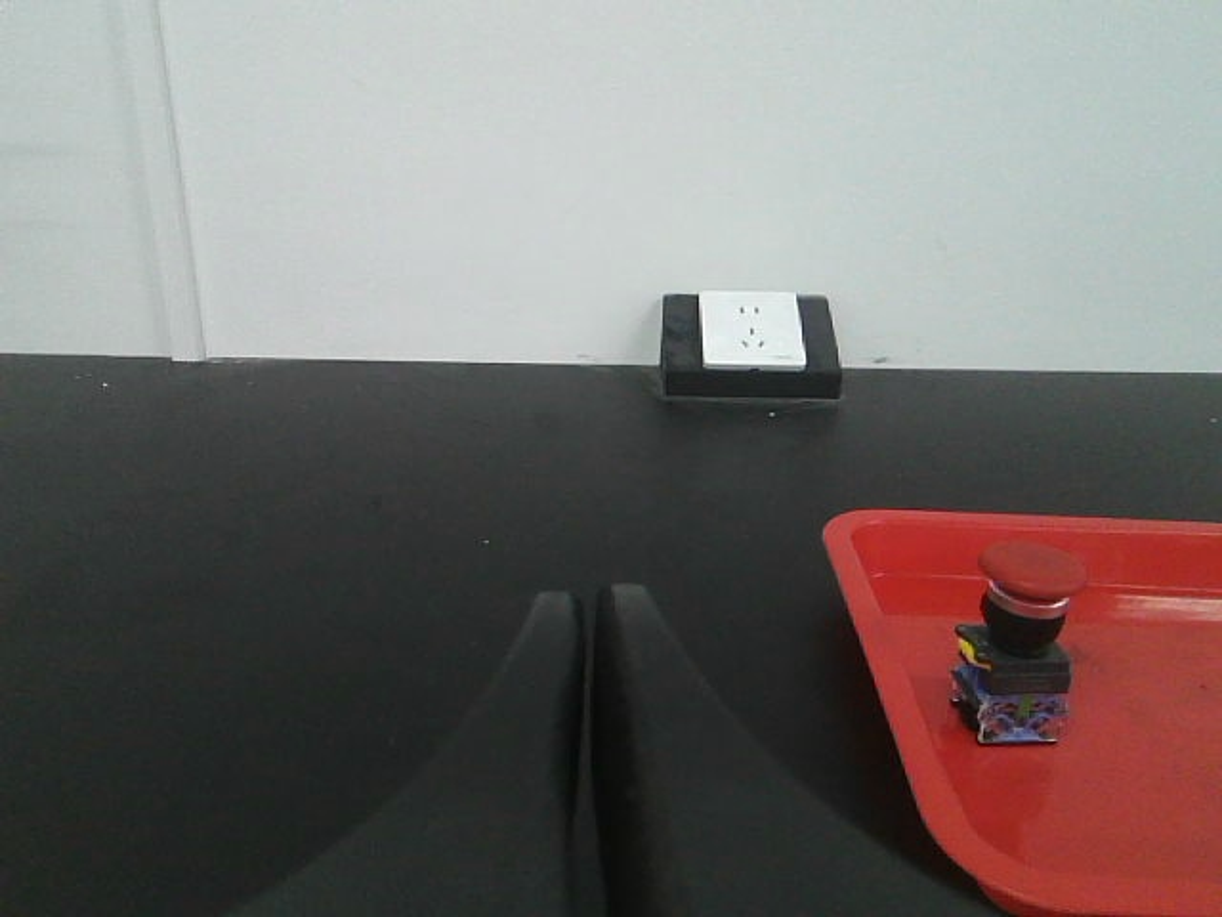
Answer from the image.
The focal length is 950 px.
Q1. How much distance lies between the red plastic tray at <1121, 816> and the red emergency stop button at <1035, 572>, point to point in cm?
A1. 9.1 cm

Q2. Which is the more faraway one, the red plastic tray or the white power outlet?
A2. the white power outlet

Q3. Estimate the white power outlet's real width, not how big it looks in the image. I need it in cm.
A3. 8.5 cm

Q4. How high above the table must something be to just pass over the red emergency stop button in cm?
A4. 8.1 cm

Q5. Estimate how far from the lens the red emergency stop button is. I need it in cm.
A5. 36.6 cm

